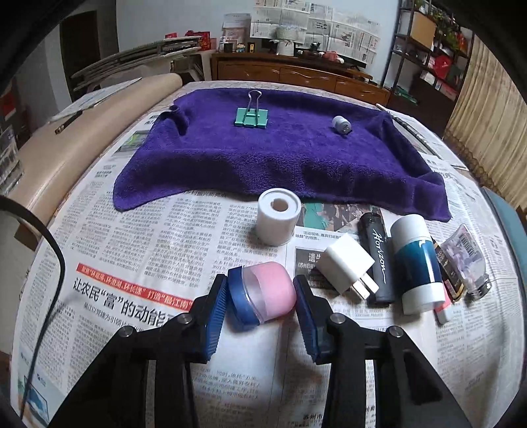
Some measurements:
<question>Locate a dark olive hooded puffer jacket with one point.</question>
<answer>There isn't a dark olive hooded puffer jacket in this view.</answer>
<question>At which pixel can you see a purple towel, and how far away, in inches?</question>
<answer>280,154, 6.0 inches</answer>
